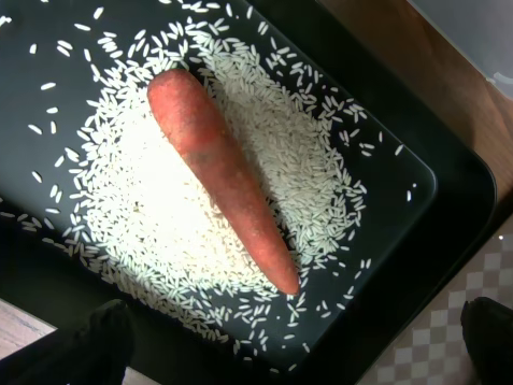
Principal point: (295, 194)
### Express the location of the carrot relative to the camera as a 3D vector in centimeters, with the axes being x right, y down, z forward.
[-4.9, -3.6, 15.8]

